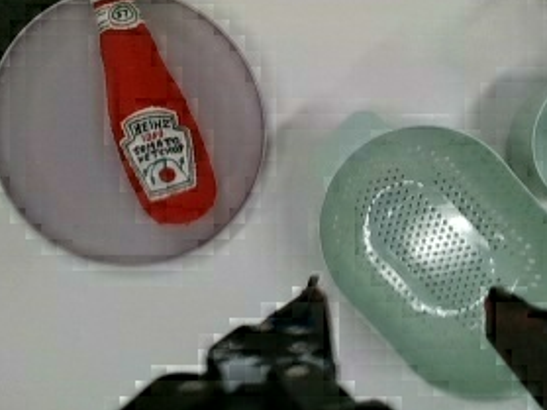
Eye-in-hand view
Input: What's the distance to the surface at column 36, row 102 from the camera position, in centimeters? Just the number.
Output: 53.0
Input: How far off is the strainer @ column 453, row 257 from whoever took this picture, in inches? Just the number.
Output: 21.5
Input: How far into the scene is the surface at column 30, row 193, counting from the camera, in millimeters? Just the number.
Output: 529
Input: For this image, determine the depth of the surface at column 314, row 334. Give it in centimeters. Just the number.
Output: 12.9
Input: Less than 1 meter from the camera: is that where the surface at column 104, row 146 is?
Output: Yes
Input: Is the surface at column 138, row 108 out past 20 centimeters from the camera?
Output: Yes
